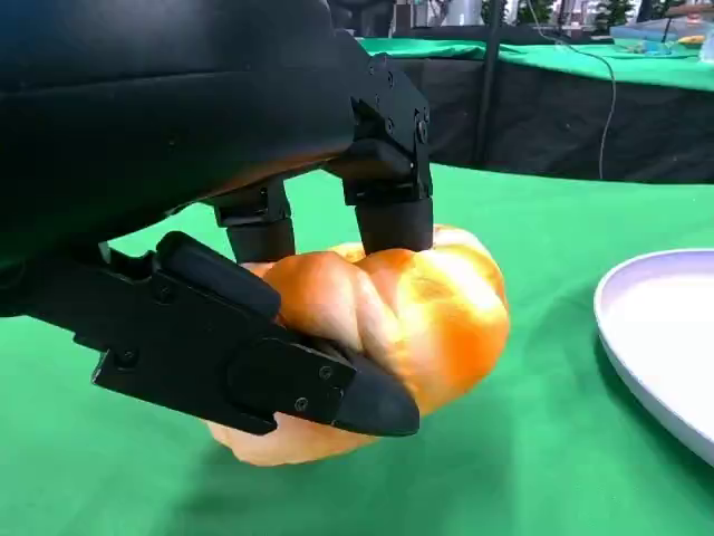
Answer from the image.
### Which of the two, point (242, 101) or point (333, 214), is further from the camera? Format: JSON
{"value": "point (333, 214)"}

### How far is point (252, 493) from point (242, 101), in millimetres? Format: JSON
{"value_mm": 142}

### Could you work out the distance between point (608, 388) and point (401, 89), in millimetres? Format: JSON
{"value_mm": 168}

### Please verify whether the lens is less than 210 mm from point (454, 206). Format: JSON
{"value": false}

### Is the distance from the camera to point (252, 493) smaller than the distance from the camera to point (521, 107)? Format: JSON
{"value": true}

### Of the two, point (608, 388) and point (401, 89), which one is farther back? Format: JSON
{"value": "point (608, 388)"}

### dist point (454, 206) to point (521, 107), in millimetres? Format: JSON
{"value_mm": 580}

